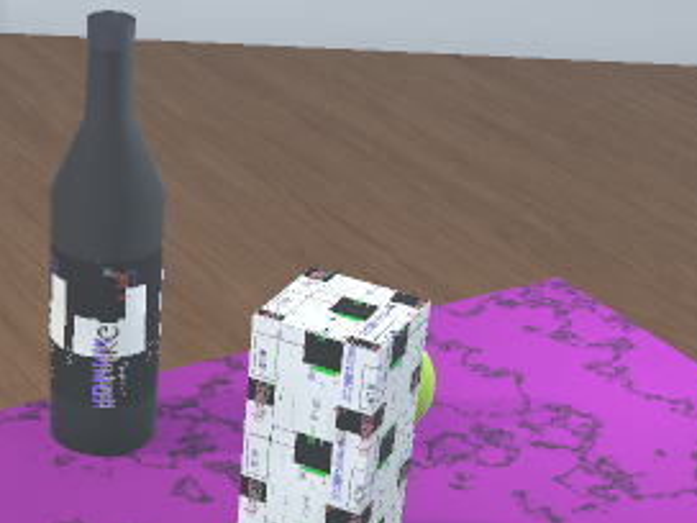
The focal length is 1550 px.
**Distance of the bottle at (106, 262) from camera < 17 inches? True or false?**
false

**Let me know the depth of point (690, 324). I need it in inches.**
110.6 inches

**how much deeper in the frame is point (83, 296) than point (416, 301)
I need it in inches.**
5.7 inches

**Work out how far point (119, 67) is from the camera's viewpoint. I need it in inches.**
38.4 inches

